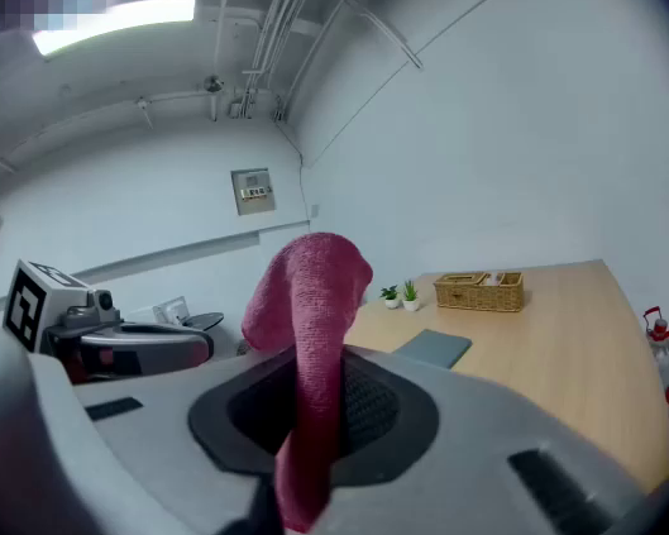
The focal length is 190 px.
When the spot at (x=218, y=98) and the spot at (x=196, y=95) are compared by camera distance, the farther is the spot at (x=218, y=98).
The direct distance between the spot at (x=278, y=177) and the spot at (x=307, y=180) works out to 0.4 m.
Going straight from the spot at (x=218, y=98) to the spot at (x=433, y=334) covers 2.9 m.
From where the picture was taken, the spot at (x=147, y=254) is about 1.5 m away.
Measured from the camera, the spot at (x=307, y=180) is 2.4 m away.
Taking depth into account, the spot at (x=196, y=95) and the spot at (x=147, y=254) are 1.9 m apart.
